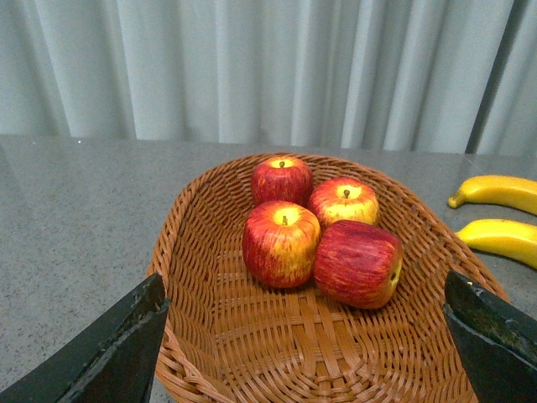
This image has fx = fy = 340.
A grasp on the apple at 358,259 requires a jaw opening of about 7 centimetres.
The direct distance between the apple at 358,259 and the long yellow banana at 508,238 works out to 21 centimetres.
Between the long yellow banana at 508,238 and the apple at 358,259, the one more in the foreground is the apple.
